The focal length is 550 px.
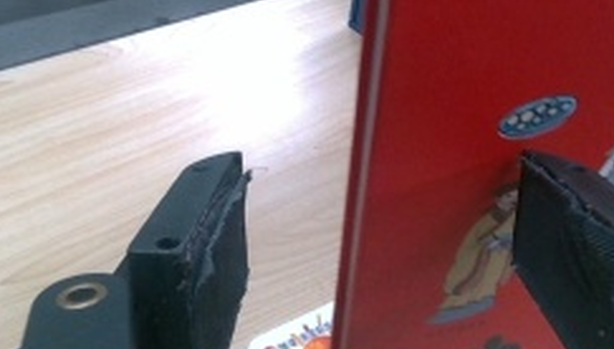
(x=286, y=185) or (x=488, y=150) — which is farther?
(x=286, y=185)

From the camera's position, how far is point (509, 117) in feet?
0.35

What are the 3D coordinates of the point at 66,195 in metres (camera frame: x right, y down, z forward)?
(-0.138, 0.012, 0.318)

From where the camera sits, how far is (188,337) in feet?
0.24

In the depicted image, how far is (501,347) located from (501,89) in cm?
9.3

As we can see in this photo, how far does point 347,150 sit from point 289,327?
0.478 feet

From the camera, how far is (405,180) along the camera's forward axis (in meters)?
0.11

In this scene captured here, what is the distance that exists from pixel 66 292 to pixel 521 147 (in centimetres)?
8.7

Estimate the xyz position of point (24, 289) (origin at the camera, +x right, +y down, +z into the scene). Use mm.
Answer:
(-139, 57, 273)

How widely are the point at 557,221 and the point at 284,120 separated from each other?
312 mm

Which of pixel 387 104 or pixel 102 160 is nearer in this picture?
pixel 387 104

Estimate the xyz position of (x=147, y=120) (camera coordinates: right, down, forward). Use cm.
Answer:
(-10.7, -3.7, 37.1)

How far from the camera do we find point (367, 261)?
121 mm

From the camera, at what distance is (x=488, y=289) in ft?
0.46

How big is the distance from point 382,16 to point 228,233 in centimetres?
4.3

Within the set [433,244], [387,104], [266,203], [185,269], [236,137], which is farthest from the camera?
[236,137]

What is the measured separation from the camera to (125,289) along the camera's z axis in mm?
70

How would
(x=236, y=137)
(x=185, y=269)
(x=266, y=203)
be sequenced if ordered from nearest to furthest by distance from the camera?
(x=185, y=269) → (x=266, y=203) → (x=236, y=137)

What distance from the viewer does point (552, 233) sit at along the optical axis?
0.266 feet

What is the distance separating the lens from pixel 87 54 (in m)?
0.42

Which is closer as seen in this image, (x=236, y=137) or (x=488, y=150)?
(x=488, y=150)

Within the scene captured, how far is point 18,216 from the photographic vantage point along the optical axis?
0.30m

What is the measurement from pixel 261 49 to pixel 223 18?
0.06m
